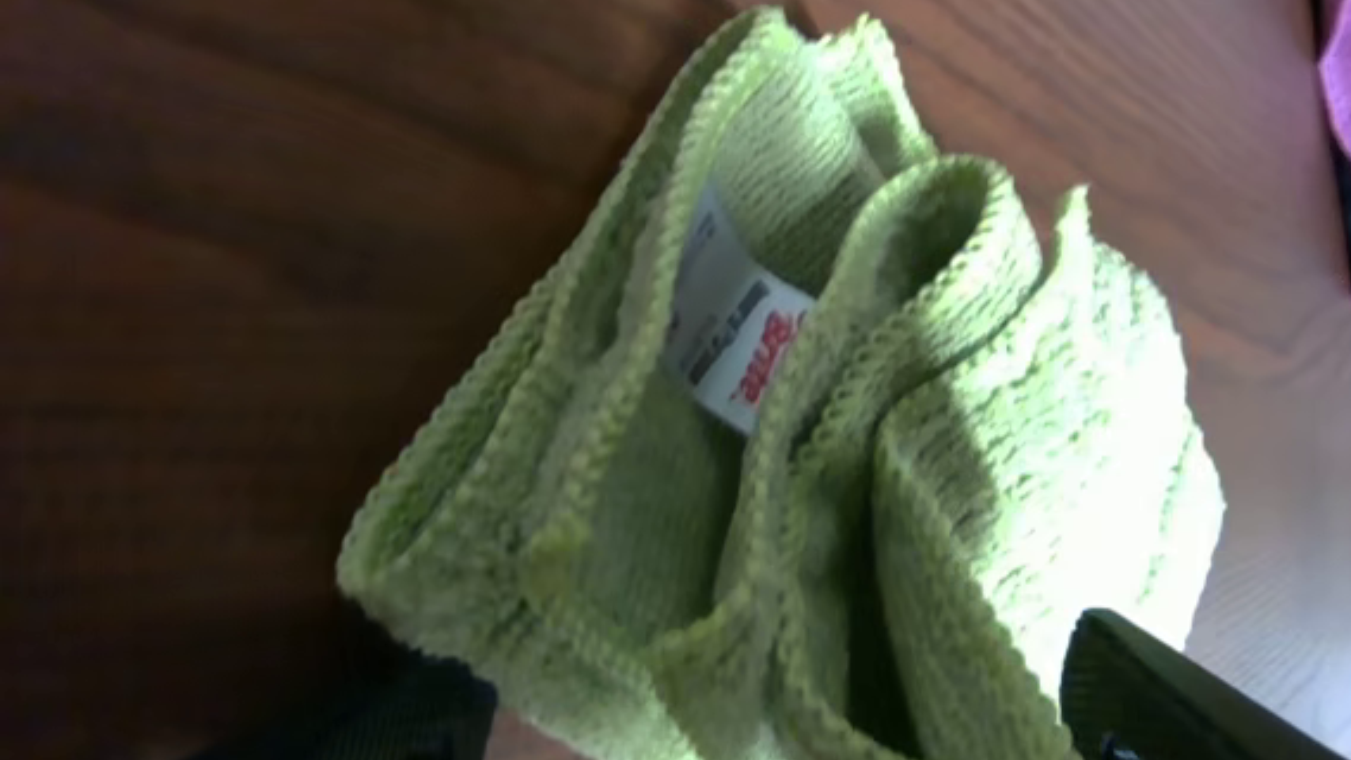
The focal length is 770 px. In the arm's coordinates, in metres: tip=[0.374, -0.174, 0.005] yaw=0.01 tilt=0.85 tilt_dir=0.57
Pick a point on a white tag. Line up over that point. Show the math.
White tag: pixel (737, 314)
Spot straight below the gripper: (758, 644)
Offset right in the image ≈ 0.008 m (measured in the arm's xy plane; from this camera angle, the point appears left of the landing spot)
Offset up in the image ≈ 0.041 m
Image right, in the arm's axes = (cos(yaw), sin(yaw)) = (cos(0.01), sin(0.01)) = (1.000, 0.010)
Image up, in the arm's axes = (-sin(yaw), cos(yaw)) = (-0.010, 1.000)
Move = offset right * image right + offset up * image up = 0.008 * (1.000, 0.010) + 0.041 * (-0.010, 1.000) = (0.008, 0.041) m
New position = tip + move = (0.374, -0.174) + (0.008, 0.041) = (0.382, -0.133) m
Distance to move = sqrt(0.008^2 + 0.041^2) = 0.042 m
Lined up before the move (within 0.02 m)? 0.042 >= 0.02, so no
